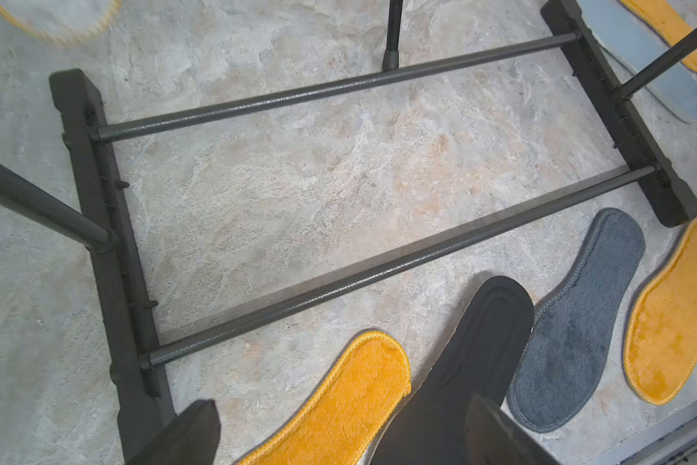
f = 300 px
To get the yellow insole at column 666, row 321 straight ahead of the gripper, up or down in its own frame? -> Down
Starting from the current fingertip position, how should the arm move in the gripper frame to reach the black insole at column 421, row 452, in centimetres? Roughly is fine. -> Right 6 cm, down 17 cm and forward 8 cm
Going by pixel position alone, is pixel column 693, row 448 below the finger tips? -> Yes
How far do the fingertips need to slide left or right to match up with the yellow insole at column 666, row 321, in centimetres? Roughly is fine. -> Right 35 cm
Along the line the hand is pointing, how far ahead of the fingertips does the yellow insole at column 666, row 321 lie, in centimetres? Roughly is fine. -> 19 cm
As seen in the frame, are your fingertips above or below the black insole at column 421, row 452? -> Above
